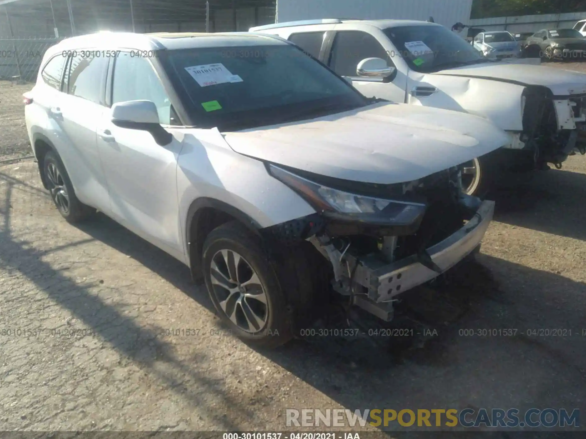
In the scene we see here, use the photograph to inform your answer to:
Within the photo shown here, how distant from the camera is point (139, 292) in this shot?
3739mm

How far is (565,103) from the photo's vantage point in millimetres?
4752

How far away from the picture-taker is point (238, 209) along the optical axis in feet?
8.51

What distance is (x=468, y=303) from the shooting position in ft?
11.3

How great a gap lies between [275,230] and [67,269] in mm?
2504

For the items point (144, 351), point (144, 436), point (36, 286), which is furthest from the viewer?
point (36, 286)

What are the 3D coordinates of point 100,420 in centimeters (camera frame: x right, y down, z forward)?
(-101, 106, 256)

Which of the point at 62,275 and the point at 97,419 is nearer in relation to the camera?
the point at 97,419

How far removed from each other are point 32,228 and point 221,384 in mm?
3282

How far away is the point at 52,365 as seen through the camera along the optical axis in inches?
117

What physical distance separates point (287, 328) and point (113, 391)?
1050mm

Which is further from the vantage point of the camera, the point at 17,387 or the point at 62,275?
the point at 62,275

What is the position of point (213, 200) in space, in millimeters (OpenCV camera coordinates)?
(-451, -106, 2753)

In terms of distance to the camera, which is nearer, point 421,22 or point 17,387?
point 17,387

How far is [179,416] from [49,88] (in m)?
3.64

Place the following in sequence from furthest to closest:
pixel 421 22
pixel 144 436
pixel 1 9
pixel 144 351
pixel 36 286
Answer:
pixel 1 9, pixel 421 22, pixel 36 286, pixel 144 351, pixel 144 436

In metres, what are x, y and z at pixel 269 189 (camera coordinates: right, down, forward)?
(-0.12, -0.16, 2.48)

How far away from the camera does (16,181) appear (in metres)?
6.56

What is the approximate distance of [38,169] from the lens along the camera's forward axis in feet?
17.8

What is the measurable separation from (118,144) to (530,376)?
3.09 m

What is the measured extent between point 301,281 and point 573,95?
3.87 m

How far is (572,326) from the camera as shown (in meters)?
3.17

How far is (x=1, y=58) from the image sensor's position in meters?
21.2
